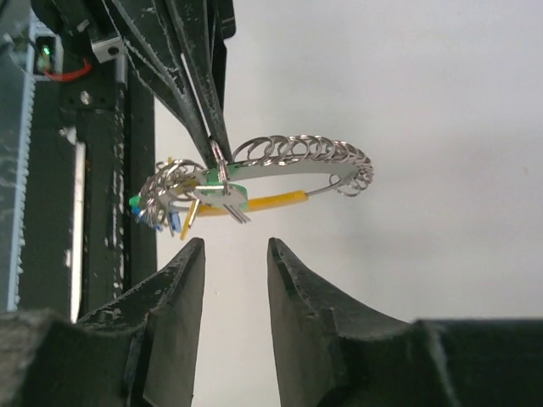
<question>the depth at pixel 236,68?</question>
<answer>It's roughly 20.4in from the lens.</answer>
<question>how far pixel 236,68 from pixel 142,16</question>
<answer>Best guess: 15.6in.</answer>
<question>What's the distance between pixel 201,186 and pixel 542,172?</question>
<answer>It's about 22.8in.</answer>
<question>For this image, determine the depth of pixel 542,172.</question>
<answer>22.2in.</answer>
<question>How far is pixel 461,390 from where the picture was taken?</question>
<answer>Estimated at 1.2in.</answer>
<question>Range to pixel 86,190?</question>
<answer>Pixel 86,190 sits about 17.2in away.</answer>
